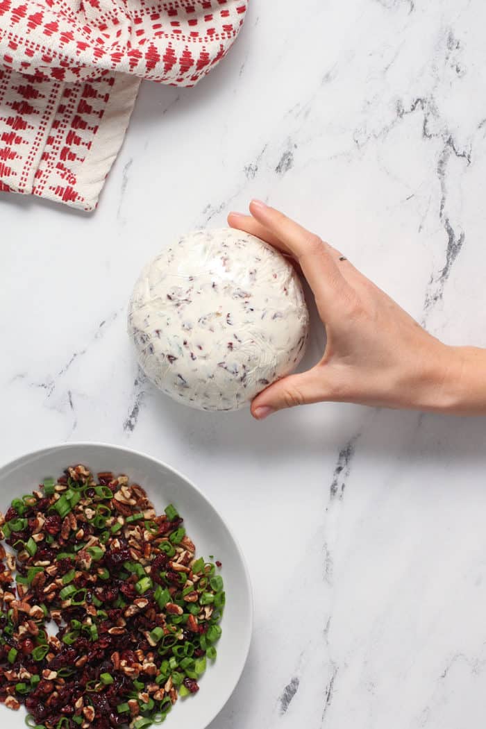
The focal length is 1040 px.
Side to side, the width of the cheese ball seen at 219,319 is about 11.2 centimetres.
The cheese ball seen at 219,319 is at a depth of 64.3 centimetres.
